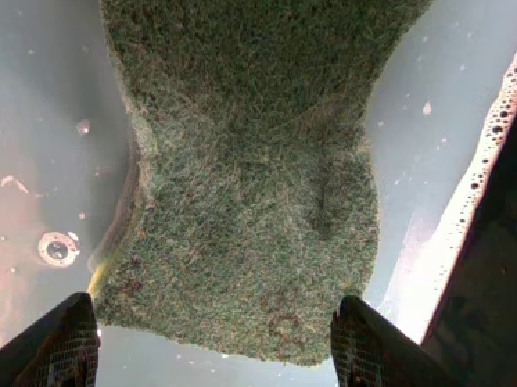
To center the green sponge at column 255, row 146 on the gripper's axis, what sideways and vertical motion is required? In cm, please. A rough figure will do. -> 1 to the right and 3 up
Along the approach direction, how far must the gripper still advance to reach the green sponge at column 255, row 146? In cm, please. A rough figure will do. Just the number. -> 2
